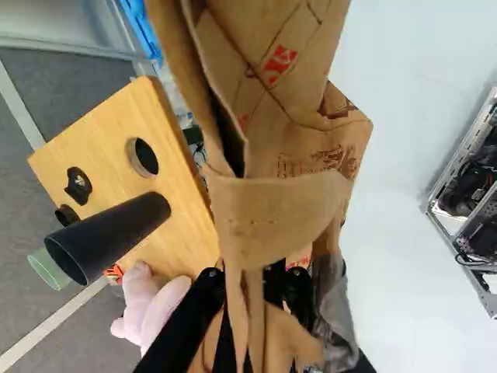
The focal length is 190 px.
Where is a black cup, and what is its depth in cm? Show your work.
Position in the image: (109, 236)
Endpoints: (100, 212), (122, 255)
Apparent size = sqrt((122 - 100)^2 + (255 - 212)^2) = 48 px
True size: about 7.5 cm
Distance from the camera = focal length * true size / apparent size = 190 * 7.5 / 48 = 29.7 cm
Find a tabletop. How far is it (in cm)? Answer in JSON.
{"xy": [182, 225], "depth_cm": 39.0}
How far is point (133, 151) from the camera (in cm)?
36.8
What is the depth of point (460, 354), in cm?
106.4
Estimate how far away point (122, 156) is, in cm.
36.4
